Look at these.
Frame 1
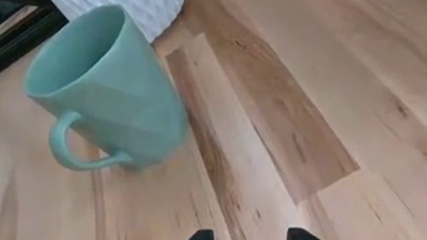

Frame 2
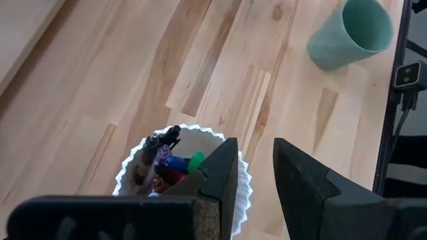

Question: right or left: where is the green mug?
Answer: Right

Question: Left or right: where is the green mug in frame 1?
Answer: Left

